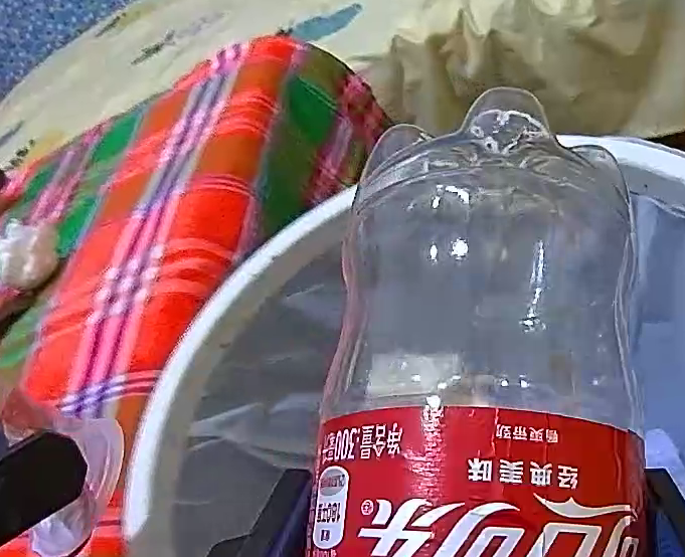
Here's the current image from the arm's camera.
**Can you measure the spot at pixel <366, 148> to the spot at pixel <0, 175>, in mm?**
340 millimetres

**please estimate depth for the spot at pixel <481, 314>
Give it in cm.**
10.2 centimetres

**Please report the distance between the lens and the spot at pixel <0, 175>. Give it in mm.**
511 millimetres

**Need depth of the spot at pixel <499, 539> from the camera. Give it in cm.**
8.0 centimetres

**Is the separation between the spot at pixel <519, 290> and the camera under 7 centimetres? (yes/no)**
no

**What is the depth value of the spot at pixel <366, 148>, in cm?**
51.0 centimetres

